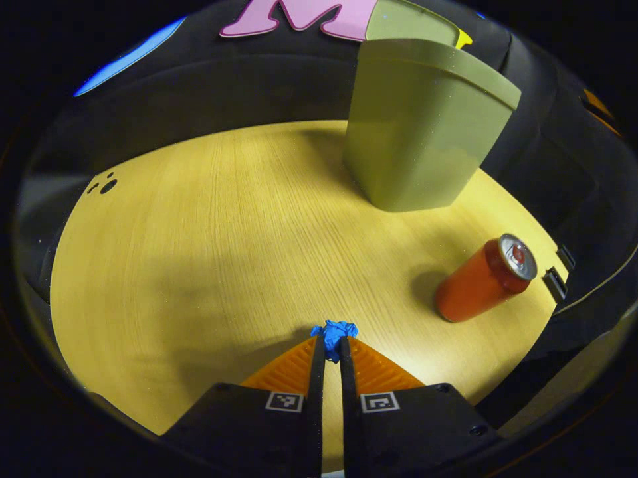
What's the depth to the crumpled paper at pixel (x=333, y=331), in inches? 5.5 in
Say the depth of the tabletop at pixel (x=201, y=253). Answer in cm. 21.5 cm
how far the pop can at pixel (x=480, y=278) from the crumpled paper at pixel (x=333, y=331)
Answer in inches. 5.1 in
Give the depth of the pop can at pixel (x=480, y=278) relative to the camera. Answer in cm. 13.7 cm
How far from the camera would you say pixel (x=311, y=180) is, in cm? 31.5 cm
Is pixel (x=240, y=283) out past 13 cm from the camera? Yes
